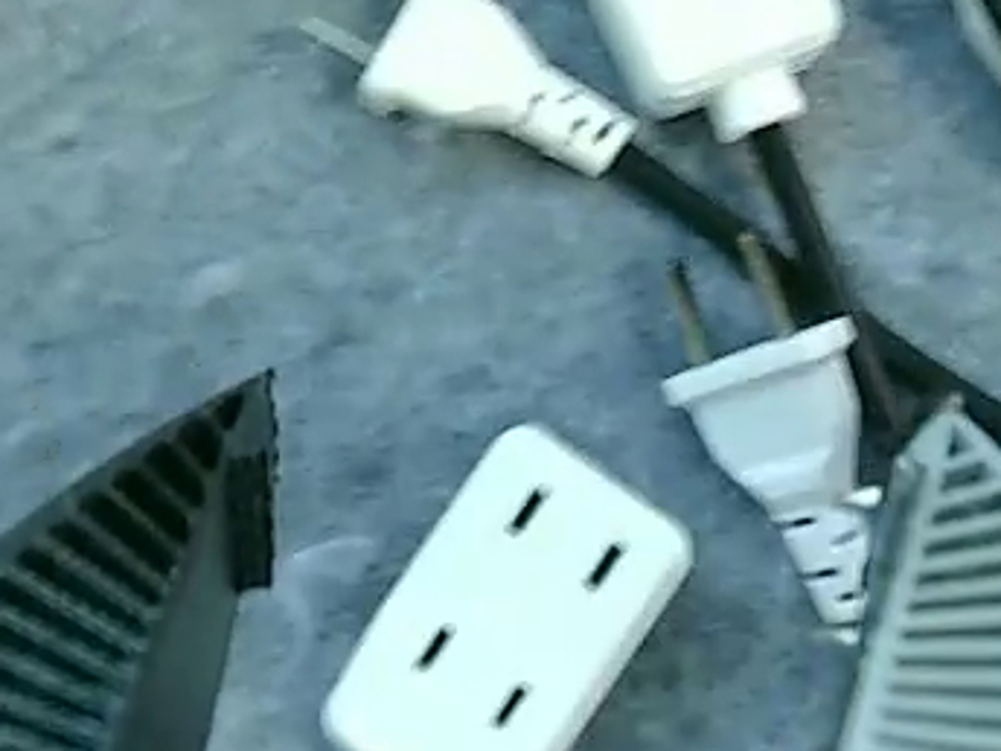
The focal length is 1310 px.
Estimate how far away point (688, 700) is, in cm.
17.9
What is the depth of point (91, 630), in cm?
9.5
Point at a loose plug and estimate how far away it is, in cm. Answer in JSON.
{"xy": [472, 71], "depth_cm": 19.8}
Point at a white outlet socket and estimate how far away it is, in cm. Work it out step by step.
Pixel: (507, 636)
Endpoints: (392, 589), (587, 723)
Span in the image = √((587 − 392)² + (723 − 589)²) = 237 px
Real span ≈ 2.9 cm
Distance = focal length × real span ÷ span in the image = 1310 × 2.9 ÷ 237 = 16.0 cm
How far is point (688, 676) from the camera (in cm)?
18.0
